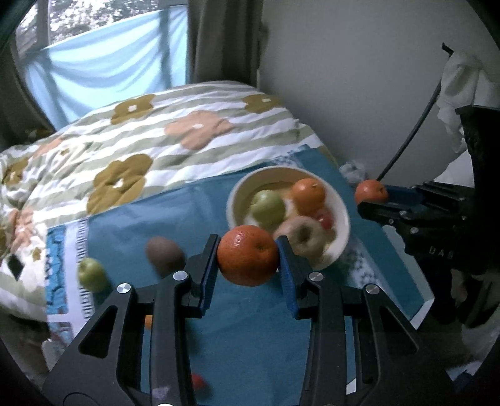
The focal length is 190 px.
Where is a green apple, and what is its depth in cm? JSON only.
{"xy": [268, 209], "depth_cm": 27.2}
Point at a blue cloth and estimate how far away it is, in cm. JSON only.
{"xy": [132, 56], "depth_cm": 91.2}
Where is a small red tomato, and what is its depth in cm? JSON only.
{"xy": [323, 216], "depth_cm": 29.8}
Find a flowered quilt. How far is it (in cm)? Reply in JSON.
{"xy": [144, 146], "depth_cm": 66.7}
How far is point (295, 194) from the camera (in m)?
0.306
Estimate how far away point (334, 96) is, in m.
0.803
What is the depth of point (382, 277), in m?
0.255
